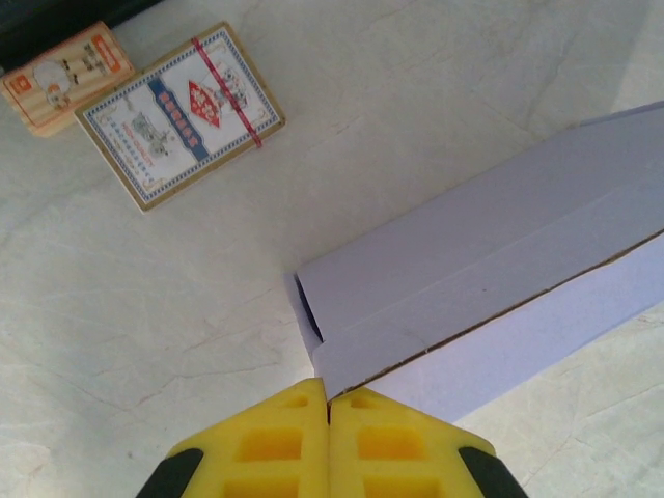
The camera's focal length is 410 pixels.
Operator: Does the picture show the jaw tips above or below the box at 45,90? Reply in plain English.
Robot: The jaw tips appear below the box at 45,90 in the picture.
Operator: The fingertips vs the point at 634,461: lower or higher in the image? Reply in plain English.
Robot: In the image, the fingertips appear higher than the point at 634,461.
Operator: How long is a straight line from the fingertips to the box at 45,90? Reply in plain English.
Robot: 206 mm in a straight line.
